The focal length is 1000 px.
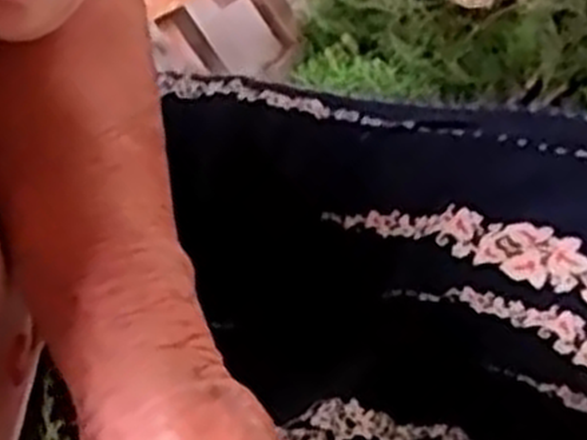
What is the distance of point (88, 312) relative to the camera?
0.292m

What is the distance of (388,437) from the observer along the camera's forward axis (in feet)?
1.311

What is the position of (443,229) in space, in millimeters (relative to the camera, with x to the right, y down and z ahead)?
(52, 3, 357)

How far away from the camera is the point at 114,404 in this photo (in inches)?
11.13

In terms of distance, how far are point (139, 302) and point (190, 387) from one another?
0.030 metres

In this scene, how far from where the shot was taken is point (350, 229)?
36.3cm

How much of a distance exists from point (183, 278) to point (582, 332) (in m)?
0.142

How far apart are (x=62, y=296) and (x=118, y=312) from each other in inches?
0.86

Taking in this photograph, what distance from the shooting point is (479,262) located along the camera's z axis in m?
0.353

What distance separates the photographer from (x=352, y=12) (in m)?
0.974

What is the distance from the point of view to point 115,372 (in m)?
0.284

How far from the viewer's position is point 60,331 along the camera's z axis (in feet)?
0.982

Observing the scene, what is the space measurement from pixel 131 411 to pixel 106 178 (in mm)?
72

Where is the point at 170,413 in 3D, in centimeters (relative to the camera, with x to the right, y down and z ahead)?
(-3.4, 5.3, 27.5)

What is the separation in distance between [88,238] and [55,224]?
14 mm

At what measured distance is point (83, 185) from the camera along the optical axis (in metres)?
0.302

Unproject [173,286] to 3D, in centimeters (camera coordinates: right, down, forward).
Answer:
(-3.6, 2.0, 29.6)
